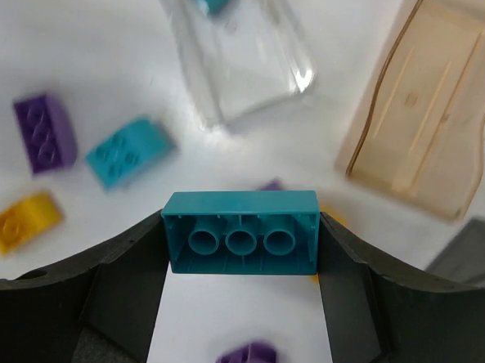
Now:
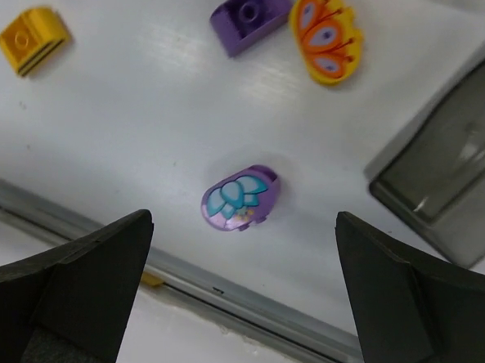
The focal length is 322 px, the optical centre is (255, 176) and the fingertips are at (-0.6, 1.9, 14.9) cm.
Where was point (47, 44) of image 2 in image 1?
[39, 231]
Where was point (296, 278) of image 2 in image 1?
out of view
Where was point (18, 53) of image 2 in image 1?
[6, 241]
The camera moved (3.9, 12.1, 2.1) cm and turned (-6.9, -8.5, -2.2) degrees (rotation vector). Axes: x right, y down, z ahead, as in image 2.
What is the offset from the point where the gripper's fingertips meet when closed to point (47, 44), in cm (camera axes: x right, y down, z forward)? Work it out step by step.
Same point in image 1: (39, 231)
Lens distortion: small
Without the rotation = (39, 231) rotated by (6.9, 8.5, 2.2) degrees = (103, 182)
Shift in y = 182 - 44 = 138 px
Pixels from centre = 182 - 176 = 6 px
Depth = (focal length * move down - pixels from centre * move ahead) / shift = (322 * 12.1 - 6 * 2.1) / 138 = (3896.2 - 12.6) / 138 = 3883.6 / 138 = 28.1 cm
Right of the camera ≈ -18.3 cm
Down from the camera ≈ -11.8 cm
From the fingertips = (right, down, depth) - fingertips = (-18.3, -11.8, 28.1) - (-0.6, 1.9, 14.9) = (-17.7, -13.7, 13.2) cm
Is that point where the fingertips would close? no
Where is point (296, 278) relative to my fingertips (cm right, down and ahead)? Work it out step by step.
Same point in image 1: out of view, so can't triangulate
Depth ≈ 28.3 cm
Right of the camera = (x - centre x) * depth / focal length = (296 - 255) * 28.3 / 322 = 3.6 cm
Down from the camera = (y - centre y) * depth / focal length = (278 - 176) * 28.3 / 322 = 9.0 cm
From the fingertips = (right, down, depth) - fingertips = (3.6, 9.0, 28.3) - (-0.6, 1.9, 14.9) = (4.2, 7.1, 13.4) cm
Is that point where the fingertips would close? no
